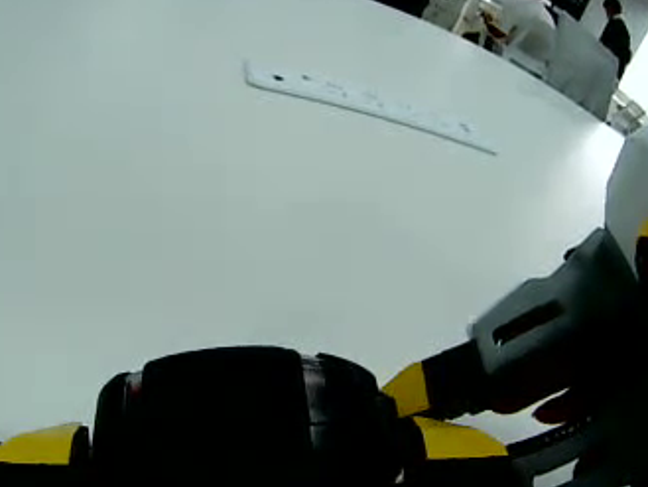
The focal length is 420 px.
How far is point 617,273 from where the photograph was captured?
0.122m

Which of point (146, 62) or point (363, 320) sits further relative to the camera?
point (146, 62)

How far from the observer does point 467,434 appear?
0.093m

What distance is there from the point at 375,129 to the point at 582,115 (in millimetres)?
949

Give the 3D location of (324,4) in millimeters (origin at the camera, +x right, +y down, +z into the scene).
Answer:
(12, -410, 642)

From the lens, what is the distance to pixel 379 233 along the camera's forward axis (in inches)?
10.79

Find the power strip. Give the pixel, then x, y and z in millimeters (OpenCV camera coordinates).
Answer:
(373, 103), at (53, -141, 409)

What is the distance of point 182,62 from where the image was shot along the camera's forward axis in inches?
13.10

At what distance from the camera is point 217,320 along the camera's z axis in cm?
18.7

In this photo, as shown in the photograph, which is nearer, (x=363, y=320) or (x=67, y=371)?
(x=67, y=371)

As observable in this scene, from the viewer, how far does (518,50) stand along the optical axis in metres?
2.069

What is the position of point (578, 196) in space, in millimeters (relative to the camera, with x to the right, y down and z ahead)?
(356, -59, 501)

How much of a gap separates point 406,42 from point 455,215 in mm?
457

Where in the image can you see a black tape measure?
(243,452)

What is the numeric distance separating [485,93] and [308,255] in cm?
54.5

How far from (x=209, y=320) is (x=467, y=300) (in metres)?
0.168

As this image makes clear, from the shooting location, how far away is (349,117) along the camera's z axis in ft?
1.212

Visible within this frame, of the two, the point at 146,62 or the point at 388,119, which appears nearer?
the point at 146,62

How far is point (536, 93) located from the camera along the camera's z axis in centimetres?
85.7
